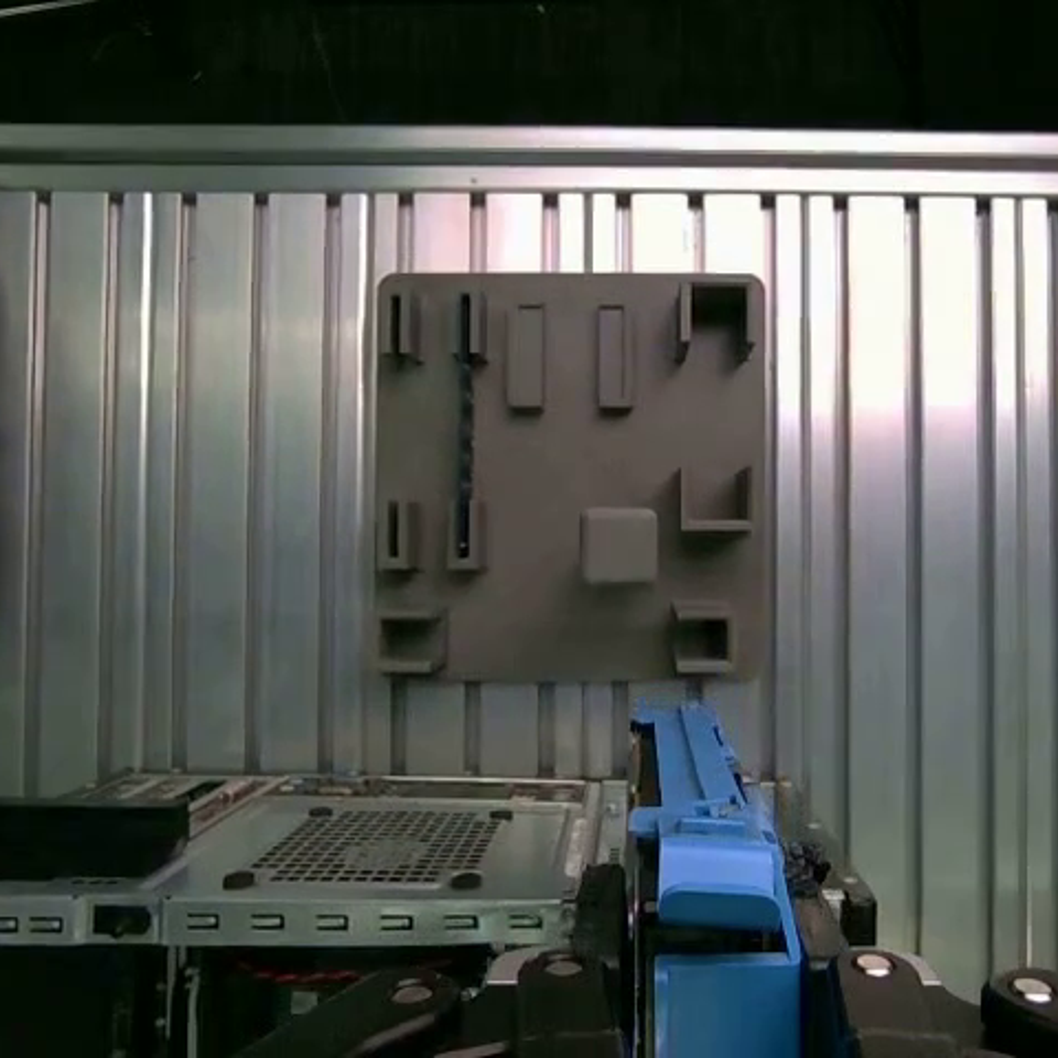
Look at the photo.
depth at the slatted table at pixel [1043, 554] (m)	0.474
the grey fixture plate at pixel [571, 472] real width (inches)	8.2
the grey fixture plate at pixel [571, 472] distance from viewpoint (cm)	46.2
